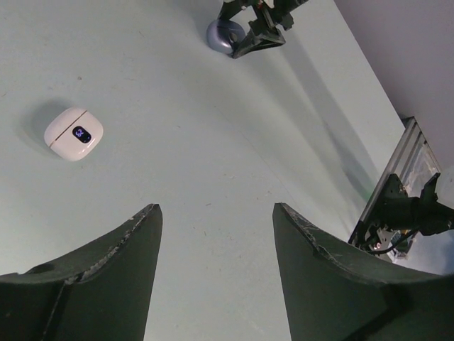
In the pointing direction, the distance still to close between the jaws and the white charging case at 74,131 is 14 cm.
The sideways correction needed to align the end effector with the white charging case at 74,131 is 14 cm left.
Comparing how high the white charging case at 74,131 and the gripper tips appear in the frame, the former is higher.
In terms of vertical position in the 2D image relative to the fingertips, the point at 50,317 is further down.
